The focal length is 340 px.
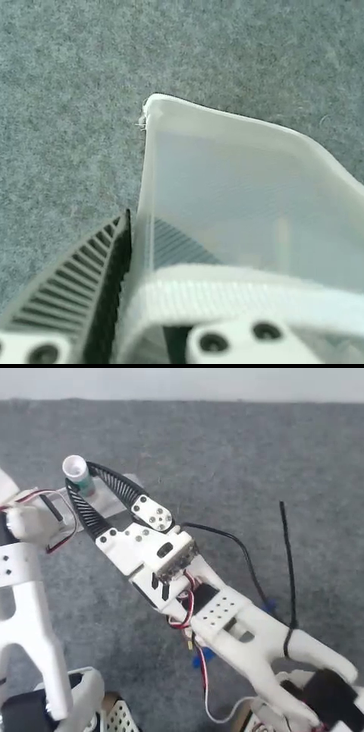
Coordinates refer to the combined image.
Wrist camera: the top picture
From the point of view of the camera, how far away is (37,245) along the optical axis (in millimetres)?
240

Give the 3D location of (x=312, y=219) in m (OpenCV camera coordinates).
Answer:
(0.103, 0.030, 0.276)

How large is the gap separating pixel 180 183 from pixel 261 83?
0.13m

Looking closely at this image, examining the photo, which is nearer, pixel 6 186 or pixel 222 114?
pixel 6 186

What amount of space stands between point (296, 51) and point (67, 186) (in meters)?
0.24

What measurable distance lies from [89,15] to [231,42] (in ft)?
0.40

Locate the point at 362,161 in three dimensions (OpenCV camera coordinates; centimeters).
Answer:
(17.7, -2.1, 34.7)

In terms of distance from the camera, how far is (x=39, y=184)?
0.795 feet

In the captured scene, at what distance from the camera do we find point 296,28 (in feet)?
1.07

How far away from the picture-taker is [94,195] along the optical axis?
0.833 ft

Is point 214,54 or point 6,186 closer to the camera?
point 6,186

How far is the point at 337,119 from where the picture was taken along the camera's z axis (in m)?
0.34

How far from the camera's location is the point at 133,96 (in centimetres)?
26.9

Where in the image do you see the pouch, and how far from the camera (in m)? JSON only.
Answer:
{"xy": [251, 197], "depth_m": 0.262}

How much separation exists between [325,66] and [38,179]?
0.917 ft

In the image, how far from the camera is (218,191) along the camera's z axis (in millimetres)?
253

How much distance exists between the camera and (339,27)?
34.4 centimetres
